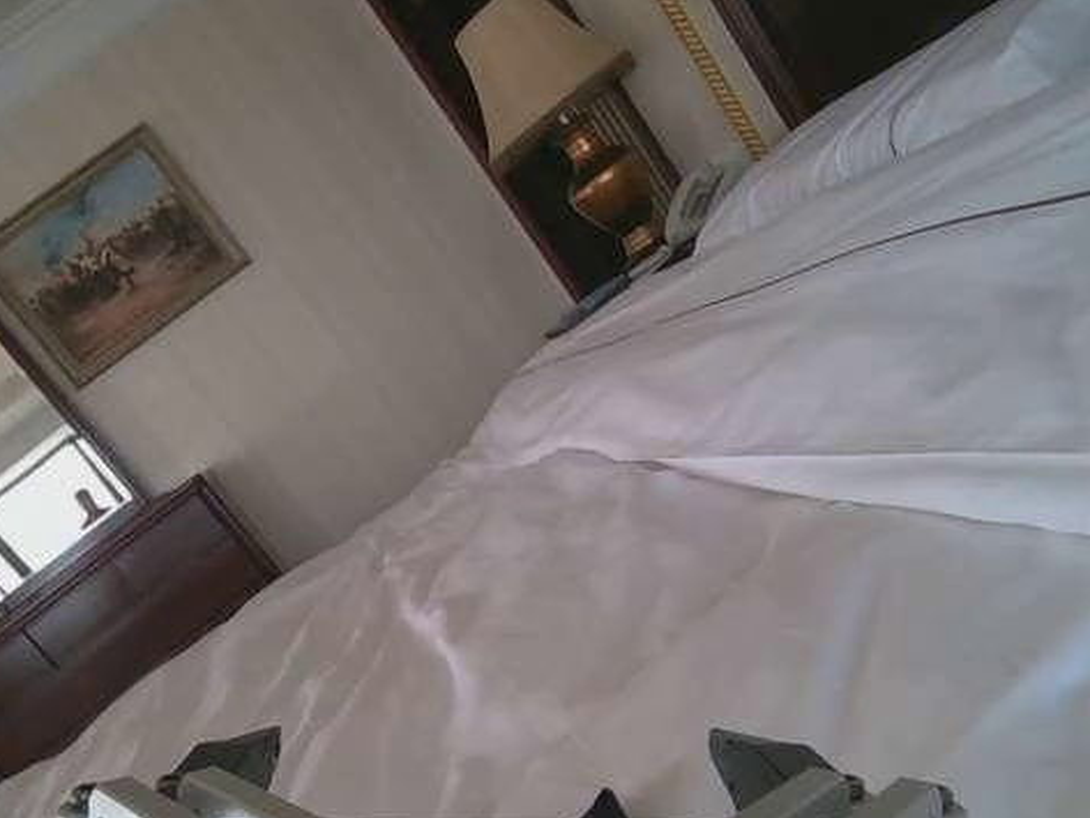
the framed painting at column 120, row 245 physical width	77 cm
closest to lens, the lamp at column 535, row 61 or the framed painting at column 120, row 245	the lamp
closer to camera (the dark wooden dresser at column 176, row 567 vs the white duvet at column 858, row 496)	the white duvet
